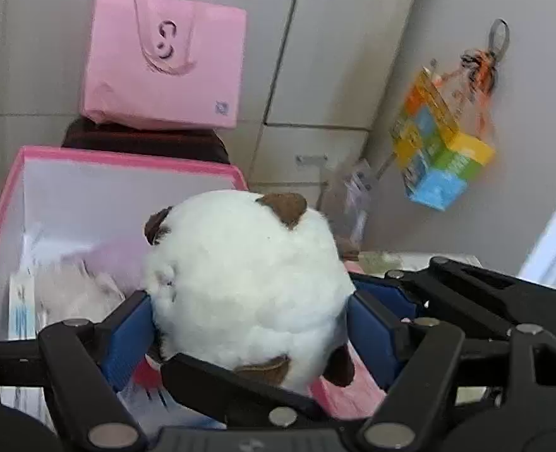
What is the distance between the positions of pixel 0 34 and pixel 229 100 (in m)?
0.507

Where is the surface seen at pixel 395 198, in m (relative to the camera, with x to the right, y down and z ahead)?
(0.318, -0.072, 1.245)

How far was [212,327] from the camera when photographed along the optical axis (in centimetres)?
12.7

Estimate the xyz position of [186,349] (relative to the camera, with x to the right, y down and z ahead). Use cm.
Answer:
(-2.6, 3.6, 13.2)

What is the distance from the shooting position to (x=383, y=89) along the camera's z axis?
1.268 metres

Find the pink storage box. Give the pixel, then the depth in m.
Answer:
(3, 236), 0.309 m

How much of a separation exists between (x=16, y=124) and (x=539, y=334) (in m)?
1.077

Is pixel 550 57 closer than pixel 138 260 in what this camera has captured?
No

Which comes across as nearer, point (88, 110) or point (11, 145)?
point (88, 110)

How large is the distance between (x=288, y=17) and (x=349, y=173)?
1.667 ft

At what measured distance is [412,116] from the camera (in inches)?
40.91

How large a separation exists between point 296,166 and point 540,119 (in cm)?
69.6

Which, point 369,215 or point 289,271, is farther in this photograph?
point 369,215

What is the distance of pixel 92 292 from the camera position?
1.148 ft

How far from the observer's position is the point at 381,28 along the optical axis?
1.139 m

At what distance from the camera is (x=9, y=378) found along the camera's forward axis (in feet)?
0.274

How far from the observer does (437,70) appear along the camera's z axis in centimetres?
102.0

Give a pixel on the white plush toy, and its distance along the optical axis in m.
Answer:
(243, 280), 0.127 m

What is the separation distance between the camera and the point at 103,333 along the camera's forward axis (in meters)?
0.106
